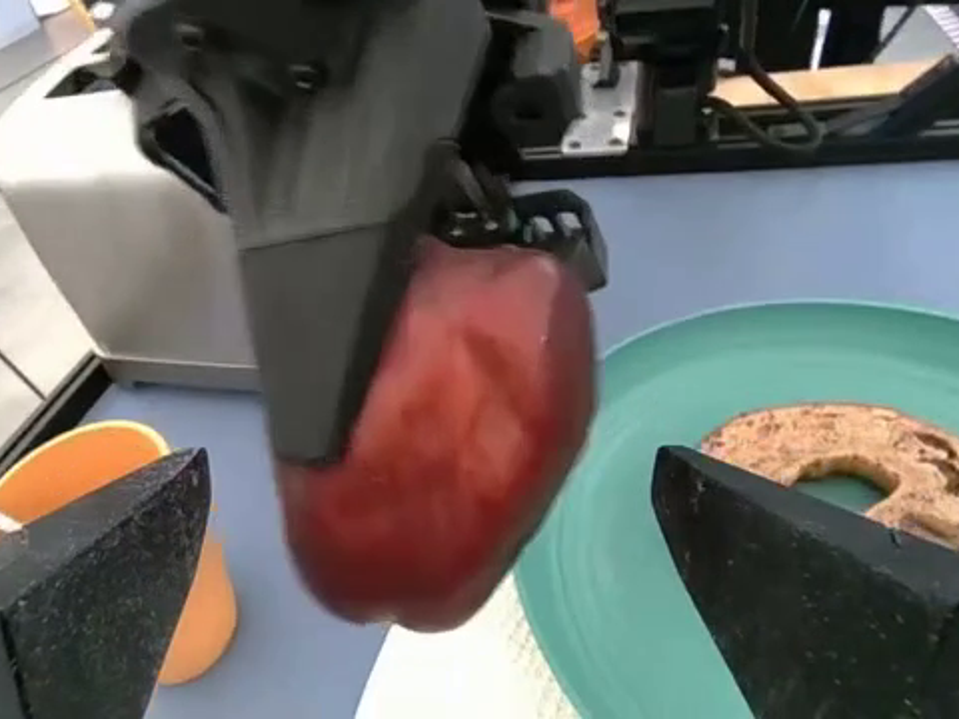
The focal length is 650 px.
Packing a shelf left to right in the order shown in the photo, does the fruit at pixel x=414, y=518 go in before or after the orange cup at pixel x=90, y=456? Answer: After.
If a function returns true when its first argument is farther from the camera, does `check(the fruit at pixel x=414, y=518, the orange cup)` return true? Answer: No.
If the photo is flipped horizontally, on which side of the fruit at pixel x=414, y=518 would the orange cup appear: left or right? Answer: Right.
